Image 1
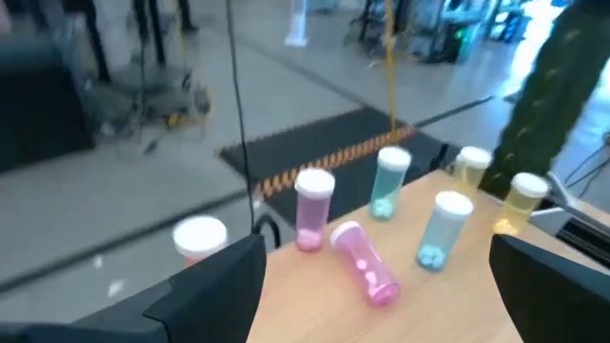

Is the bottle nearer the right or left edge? right
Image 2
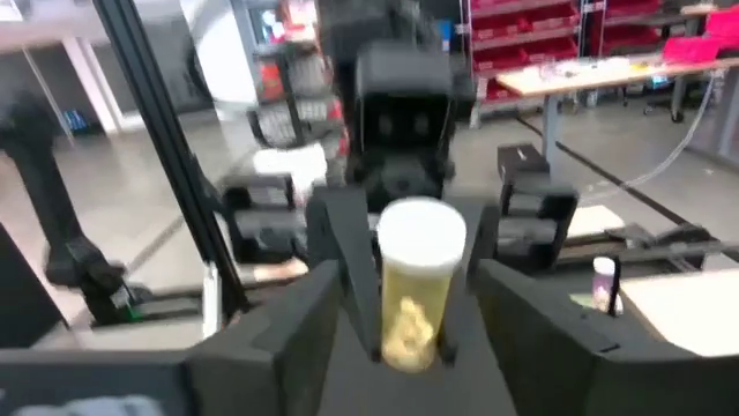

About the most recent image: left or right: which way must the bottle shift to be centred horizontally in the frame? left
